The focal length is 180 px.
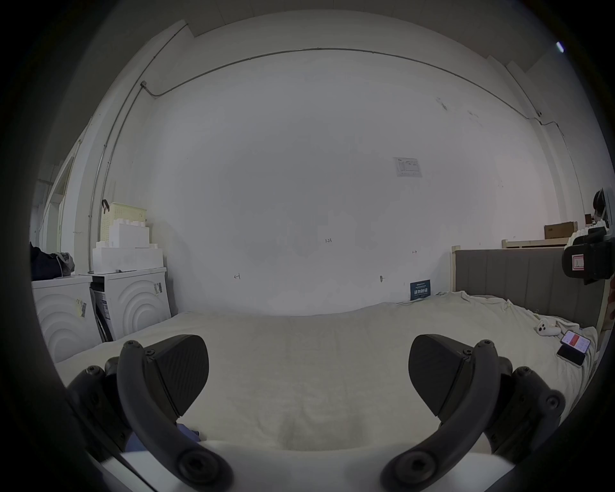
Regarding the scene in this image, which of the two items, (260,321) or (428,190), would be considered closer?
(260,321)

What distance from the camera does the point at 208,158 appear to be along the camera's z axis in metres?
1.23

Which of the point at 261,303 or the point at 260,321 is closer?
the point at 260,321

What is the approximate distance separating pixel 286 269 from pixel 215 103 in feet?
5.62

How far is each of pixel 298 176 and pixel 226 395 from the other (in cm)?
123.6

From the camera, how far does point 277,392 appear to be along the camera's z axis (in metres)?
0.40

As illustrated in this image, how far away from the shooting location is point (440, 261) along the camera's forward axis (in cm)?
113.2

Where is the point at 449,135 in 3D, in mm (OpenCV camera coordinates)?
(1334, -1042, 1151)

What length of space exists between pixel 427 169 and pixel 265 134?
1.30 metres

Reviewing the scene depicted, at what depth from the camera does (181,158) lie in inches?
49.05

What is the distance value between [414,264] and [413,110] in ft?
4.57

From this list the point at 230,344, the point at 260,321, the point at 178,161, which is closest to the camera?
the point at 230,344

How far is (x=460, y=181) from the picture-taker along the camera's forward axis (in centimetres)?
113.9

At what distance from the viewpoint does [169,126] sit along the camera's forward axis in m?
1.27

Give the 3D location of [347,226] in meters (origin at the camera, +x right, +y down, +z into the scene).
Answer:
(0.257, -0.132, 1.171)

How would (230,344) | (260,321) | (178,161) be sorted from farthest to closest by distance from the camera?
(178,161)
(260,321)
(230,344)

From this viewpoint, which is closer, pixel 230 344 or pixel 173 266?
pixel 230 344

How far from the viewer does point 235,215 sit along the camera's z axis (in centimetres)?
120.7

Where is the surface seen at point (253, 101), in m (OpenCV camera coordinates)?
(-0.484, -1.283, 1.222)

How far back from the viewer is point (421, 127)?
116.5cm

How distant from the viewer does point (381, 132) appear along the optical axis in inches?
46.35

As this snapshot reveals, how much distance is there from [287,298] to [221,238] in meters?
0.63

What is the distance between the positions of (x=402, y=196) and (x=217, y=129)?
1.59 metres
